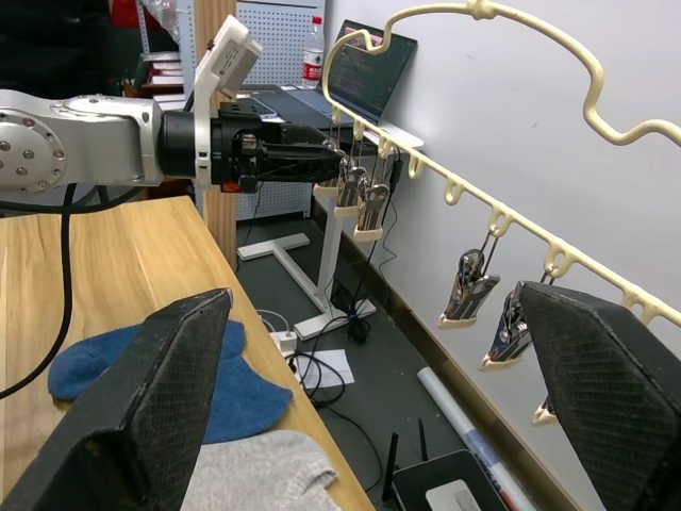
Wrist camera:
Prompt: Report the depth value at the spot at (x=137, y=260). Reply in plain English.
Response: The camera is 22.0 inches from the spot at (x=137, y=260).

Prompt: distance from the spot at (x=140, y=174) to the spot at (x=444, y=423)? Reply in plain English.
Response: Approximately 40.1 inches.

Prompt: Estimate the camera's range to the spot at (x=444, y=423). Reply in plain English.
Response: Approximately 42.4 inches.

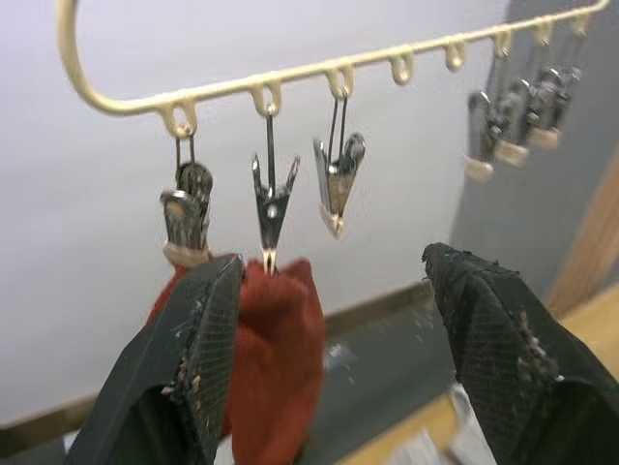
Prompt: Report the depth value at the spot at (x=183, y=310). Reply in plain English.
Response: The camera is 2.8 inches from the spot at (x=183, y=310).

Prompt: distance from the spot at (x=191, y=356) to the spot at (x=146, y=419)? Reply in plain English.
Response: Approximately 0.4 inches.

Prompt: Estimate the camera's range to the spot at (x=191, y=356). Reply in plain English.
Response: Approximately 2.5 inches.

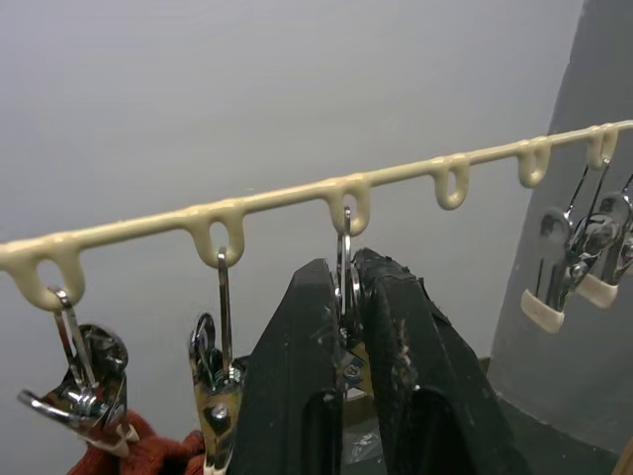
Prompt: Report the depth value at the spot at (x=314, y=311). Reply in plain English.
Response: The camera is 2.9 inches from the spot at (x=314, y=311).

Prompt: distance from the spot at (x=101, y=347) to the spot at (x=67, y=256)? Reply in plain English.
Response: Approximately 1.1 inches.

Prompt: Estimate the camera's range to the spot at (x=67, y=256). Reply in plain English.
Response: Approximately 3.8 inches.

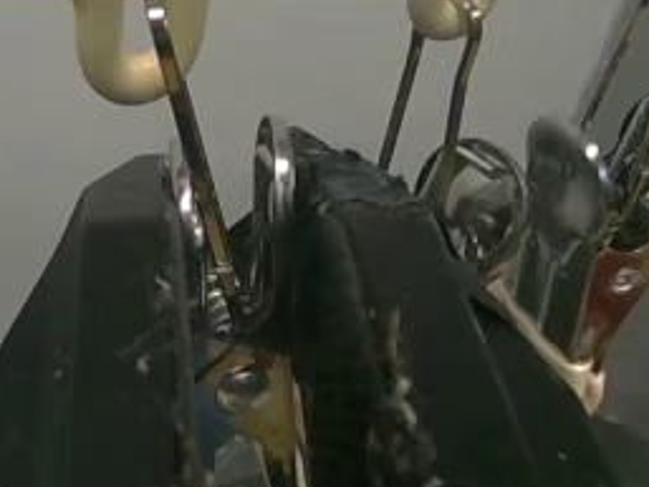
Prompt: Report the depth value at the spot at (x=258, y=352). Reply in plain English.
Response: The camera is 4.0 inches from the spot at (x=258, y=352).

Prompt: distance from the spot at (x=248, y=243) to the spot at (x=395, y=200)? Reply in plain English.
Response: Approximately 0.8 inches.

Prompt: Estimate the camera's range to the spot at (x=51, y=266). Reply in plain English.
Response: Approximately 3.1 inches.

